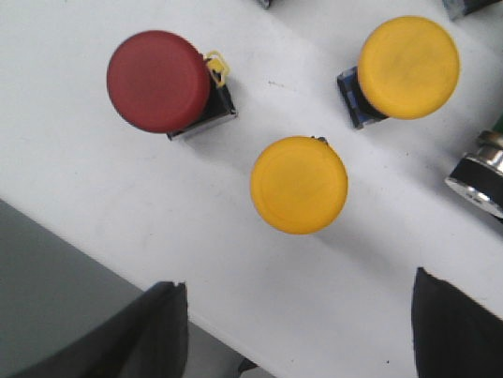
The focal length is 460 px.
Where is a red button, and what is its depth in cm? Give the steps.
Position in the image: (156, 77)
Endpoints: (107, 82), (209, 82)
Size in pixels = 209 - 107 = 102 px
Real size: about 3.8 cm
Distance = focal length * real size / size in pixels = 460 * 3.8 / 102 = 17.1 cm
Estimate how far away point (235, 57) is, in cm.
24.5
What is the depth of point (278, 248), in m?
0.254
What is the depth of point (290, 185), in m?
0.177
